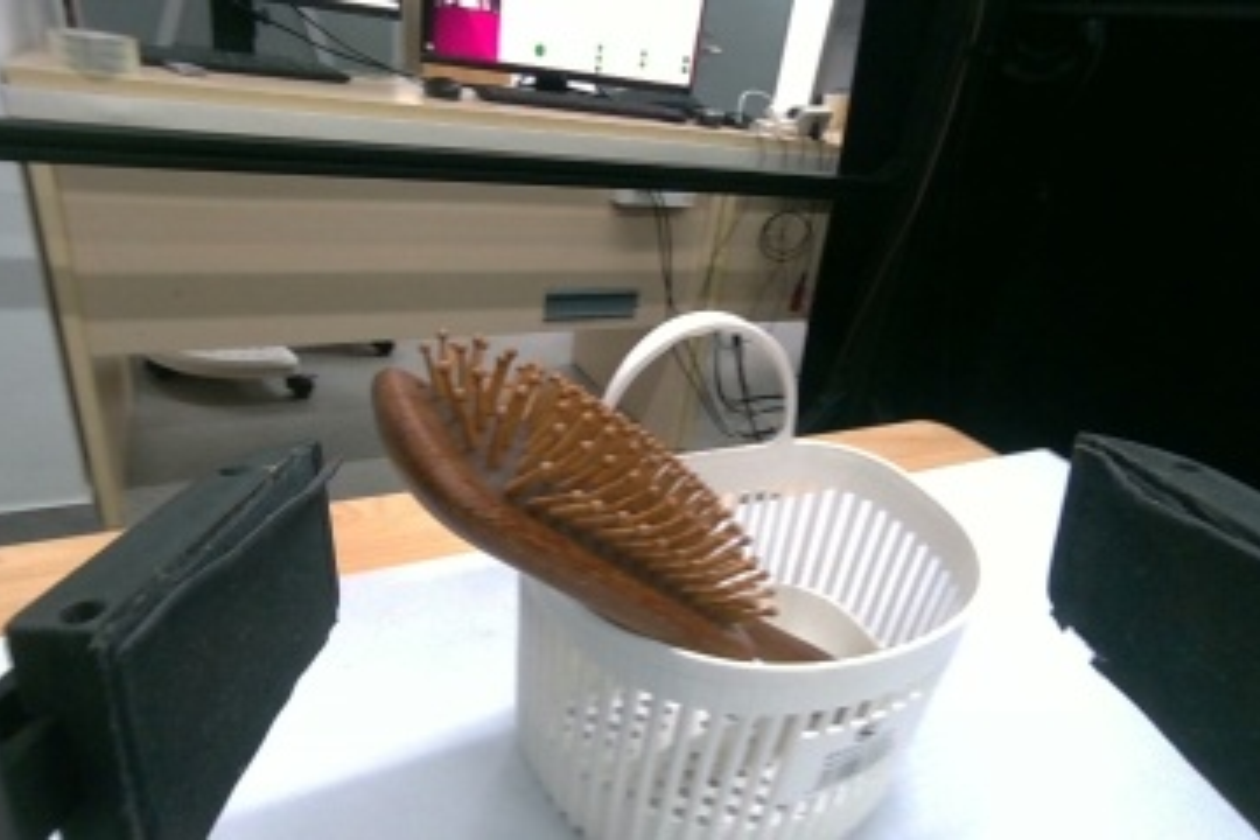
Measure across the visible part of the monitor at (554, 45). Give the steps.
Real size ≈ 60.1 cm
Endpoints: (425, 45), (698, 45)
Size in pixels = 698 − 425 = 273 px
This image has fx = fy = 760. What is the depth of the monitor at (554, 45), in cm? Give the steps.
Distance = focal length × real size / size in pixels = 760 × 60.1 / 273 = 167.3 cm
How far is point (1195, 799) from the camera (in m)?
0.30
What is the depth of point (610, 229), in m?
1.48
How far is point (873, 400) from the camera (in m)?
1.50
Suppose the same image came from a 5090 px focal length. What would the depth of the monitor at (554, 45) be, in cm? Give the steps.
Distance = focal length × real size / size in pixels = 5090 × 60.1 / 273 = 1120.5 cm
